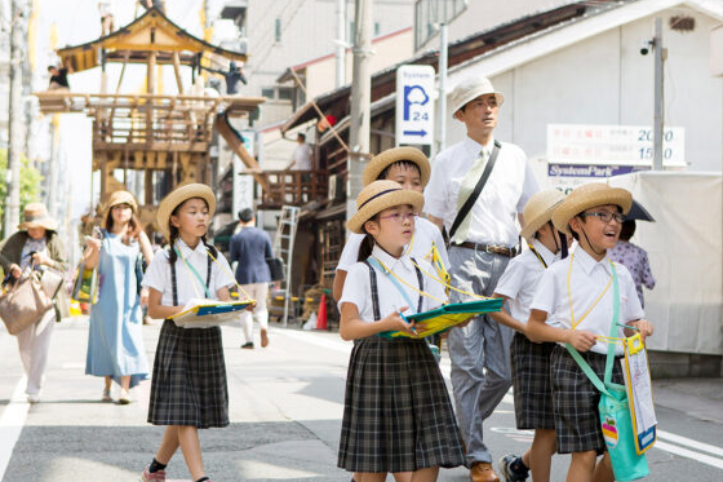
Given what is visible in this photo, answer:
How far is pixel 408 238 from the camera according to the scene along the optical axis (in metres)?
4.75

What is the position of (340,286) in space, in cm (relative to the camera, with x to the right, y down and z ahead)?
(-9, 19, 487)

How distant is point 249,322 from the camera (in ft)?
53.6

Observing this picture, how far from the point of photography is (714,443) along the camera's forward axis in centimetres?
832

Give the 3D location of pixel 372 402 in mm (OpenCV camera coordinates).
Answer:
(44, 657, 4639)

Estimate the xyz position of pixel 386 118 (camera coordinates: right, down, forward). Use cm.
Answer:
(61, -300, 2794)

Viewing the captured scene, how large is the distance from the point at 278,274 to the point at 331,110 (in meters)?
15.0

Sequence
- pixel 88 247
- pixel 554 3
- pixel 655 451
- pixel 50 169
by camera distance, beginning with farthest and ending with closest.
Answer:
pixel 50 169
pixel 554 3
pixel 88 247
pixel 655 451

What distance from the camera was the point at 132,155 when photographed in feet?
78.8

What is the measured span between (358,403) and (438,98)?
21.1 metres

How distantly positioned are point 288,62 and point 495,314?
4777 centimetres

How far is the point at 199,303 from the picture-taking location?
5568mm

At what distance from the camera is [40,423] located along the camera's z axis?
8.82 metres

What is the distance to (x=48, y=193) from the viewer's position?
61.4m

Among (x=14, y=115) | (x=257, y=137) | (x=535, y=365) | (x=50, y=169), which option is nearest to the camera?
(x=535, y=365)

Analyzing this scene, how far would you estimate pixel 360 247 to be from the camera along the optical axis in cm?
483

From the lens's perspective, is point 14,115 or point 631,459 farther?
point 14,115

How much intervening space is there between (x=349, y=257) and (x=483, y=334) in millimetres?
1681

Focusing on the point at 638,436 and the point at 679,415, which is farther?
the point at 679,415

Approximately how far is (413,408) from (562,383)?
0.64 metres

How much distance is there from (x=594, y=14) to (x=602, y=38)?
2.93 feet

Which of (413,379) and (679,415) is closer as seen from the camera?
(413,379)

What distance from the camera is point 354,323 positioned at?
14.8 ft
